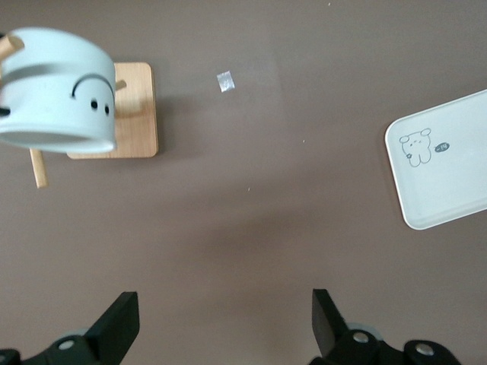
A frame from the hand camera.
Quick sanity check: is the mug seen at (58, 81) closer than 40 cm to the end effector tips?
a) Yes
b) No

a)

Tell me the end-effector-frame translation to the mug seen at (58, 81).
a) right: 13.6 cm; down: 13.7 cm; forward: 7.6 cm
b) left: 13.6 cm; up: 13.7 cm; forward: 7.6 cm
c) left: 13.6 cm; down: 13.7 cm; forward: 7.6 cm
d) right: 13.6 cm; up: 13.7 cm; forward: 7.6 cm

b)

